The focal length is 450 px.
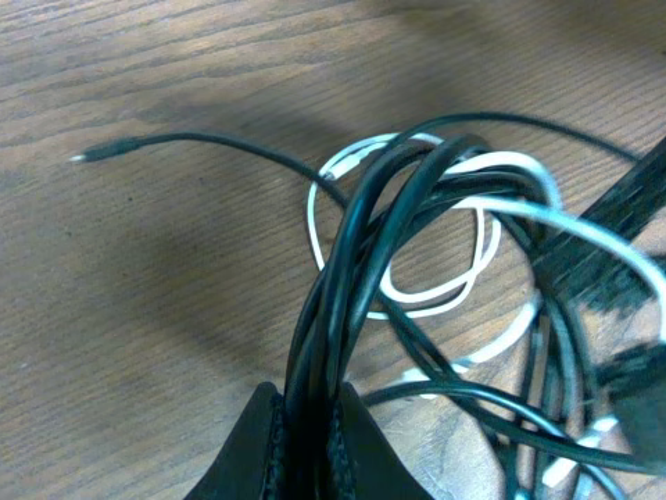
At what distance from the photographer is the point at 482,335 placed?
233 mm

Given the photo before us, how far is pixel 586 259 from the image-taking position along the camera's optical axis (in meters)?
0.12

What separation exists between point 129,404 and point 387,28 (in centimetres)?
24.9

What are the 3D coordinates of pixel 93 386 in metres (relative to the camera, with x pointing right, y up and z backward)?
(-0.108, -0.062, -0.196)

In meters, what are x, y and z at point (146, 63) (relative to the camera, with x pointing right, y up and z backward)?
(-0.102, 0.102, -0.240)

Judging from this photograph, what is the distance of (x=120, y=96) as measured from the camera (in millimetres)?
233

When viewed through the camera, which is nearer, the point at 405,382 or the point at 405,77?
the point at 405,382

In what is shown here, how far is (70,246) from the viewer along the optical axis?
8.24 inches

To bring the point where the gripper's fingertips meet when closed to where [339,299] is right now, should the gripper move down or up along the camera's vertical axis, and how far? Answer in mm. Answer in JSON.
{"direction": "up", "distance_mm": 24}

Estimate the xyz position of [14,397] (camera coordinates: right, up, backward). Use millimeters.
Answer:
(-141, -66, -189)

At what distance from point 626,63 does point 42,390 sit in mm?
377

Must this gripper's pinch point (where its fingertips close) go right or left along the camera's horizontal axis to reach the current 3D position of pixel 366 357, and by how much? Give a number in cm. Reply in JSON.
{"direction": "right", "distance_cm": 2.3}

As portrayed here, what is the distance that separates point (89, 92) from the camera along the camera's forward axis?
230mm

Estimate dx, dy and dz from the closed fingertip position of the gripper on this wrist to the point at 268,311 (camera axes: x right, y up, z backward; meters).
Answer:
(-0.025, 0.004, -0.123)

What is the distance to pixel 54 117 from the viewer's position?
22.4 centimetres

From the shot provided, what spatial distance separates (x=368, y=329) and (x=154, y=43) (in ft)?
0.64

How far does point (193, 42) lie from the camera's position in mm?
248

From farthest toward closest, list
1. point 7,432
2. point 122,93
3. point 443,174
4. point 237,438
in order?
point 122,93 > point 7,432 > point 443,174 > point 237,438

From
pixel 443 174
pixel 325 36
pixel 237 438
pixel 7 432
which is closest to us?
pixel 237 438

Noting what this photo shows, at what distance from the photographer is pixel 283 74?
25.2 centimetres

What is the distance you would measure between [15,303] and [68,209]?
5.0 cm

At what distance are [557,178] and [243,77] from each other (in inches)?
7.33

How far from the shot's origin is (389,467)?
6.3cm

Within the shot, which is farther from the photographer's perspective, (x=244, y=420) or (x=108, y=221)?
(x=108, y=221)

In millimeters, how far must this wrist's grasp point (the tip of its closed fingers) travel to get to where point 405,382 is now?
133

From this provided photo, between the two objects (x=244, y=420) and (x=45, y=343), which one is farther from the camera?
(x=45, y=343)
